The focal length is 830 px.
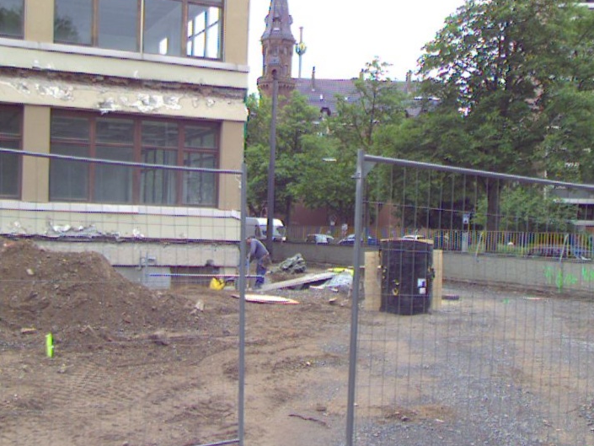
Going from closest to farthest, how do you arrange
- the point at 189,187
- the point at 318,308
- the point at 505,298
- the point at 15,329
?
1. the point at 15,329
2. the point at 318,308
3. the point at 505,298
4. the point at 189,187

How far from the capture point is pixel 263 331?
39.9ft

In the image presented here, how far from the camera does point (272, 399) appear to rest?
7.66 meters

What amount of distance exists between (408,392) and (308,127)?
43660mm

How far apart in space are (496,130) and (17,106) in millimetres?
20664

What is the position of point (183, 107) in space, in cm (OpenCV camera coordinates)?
(-339, -327, 2448)

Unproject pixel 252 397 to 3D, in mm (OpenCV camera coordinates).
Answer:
(-413, 1522, 7454)

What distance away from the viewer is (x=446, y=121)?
3221 centimetres

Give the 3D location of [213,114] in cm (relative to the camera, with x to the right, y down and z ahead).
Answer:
(-257, -314, 2514)

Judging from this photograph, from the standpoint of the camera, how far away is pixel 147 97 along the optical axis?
24049 millimetres

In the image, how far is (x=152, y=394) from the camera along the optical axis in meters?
7.18

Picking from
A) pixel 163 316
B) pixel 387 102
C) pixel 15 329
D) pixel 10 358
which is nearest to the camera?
pixel 10 358

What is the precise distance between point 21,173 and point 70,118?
22.5 ft

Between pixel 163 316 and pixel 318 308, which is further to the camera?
pixel 318 308

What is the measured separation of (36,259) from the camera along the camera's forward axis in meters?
12.9

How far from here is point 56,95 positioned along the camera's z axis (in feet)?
75.1

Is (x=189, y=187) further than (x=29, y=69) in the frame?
Yes

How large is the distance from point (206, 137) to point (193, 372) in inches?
899

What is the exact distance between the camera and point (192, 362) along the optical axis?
874 cm

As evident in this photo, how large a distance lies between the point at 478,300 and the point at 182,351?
11.0 metres

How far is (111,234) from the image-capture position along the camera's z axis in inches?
934

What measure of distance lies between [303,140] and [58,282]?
32174 mm

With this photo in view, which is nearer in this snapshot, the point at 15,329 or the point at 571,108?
the point at 15,329
